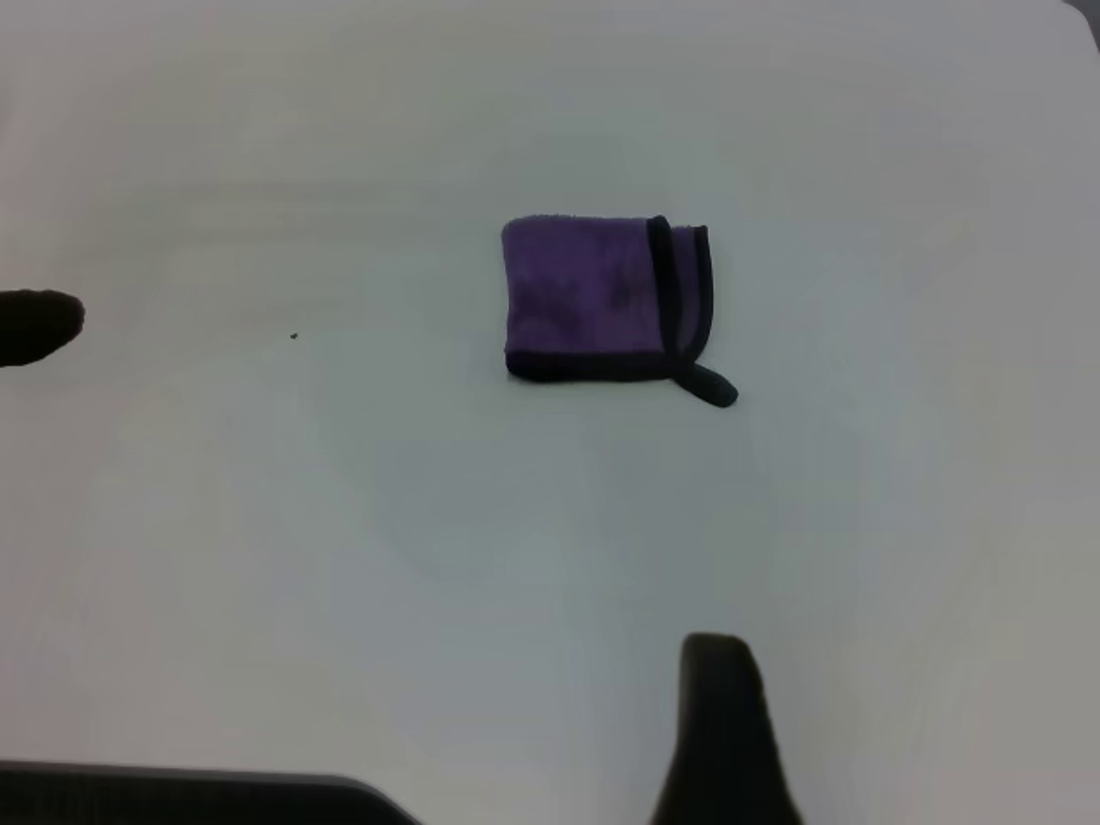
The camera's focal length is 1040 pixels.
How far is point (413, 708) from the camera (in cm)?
47.7
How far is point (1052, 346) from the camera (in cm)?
58.5
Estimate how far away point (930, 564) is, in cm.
51.4
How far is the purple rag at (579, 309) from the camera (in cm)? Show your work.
Physical size: about 11.6 cm
Opposite edges: (508, 308), (712, 312)
Size in pixels = sqrt((712 - 508)^2 + (312 - 308)^2) = 204 px
Depth = focal length * physical size / size in pixels = 1040 * 11.6 / 204 = 59.1 cm
